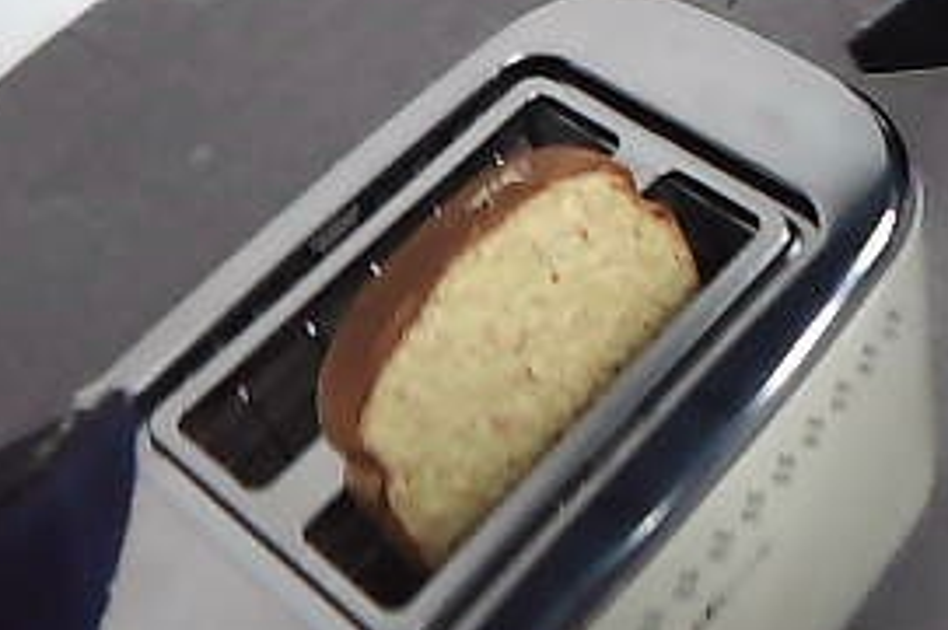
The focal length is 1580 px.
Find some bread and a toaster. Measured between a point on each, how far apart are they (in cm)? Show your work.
Bread: pixel (512, 344), depth ≈ 39.6 cm
Toaster: pixel (680, 575), depth ≈ 39.8 cm
Gap across the image ≈ 7.2 cm
Depth gap = 39.8 - 39.6 = 0.2 cm
Total distance = sqrt(gap across the image^2 + depth gap^2) = sqrt(7.2^2 + 0.2^2) = 7.2 cm
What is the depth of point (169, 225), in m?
0.704
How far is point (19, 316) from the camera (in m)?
0.687
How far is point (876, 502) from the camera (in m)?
0.492
